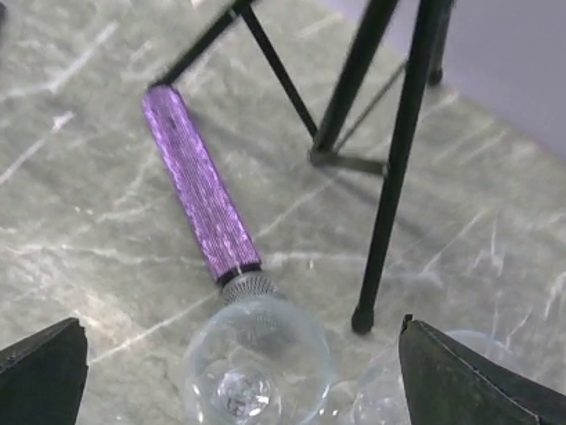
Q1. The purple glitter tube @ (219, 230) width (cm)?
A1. Around 3.9 centimetres.

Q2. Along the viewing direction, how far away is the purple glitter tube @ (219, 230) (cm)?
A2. Around 44.1 centimetres.

